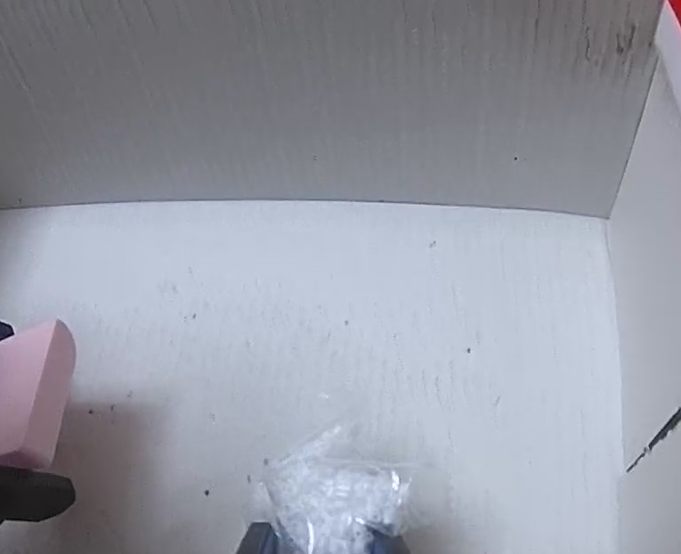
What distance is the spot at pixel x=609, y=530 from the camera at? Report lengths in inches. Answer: about 6.7 in
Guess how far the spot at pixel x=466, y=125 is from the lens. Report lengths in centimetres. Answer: about 20.9 cm
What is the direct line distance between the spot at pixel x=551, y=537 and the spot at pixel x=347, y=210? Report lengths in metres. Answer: about 0.134 m
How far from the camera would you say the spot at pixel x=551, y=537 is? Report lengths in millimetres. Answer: about 170 mm
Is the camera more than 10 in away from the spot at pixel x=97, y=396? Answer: nope
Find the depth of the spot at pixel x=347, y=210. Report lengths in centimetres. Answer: about 24.3 cm
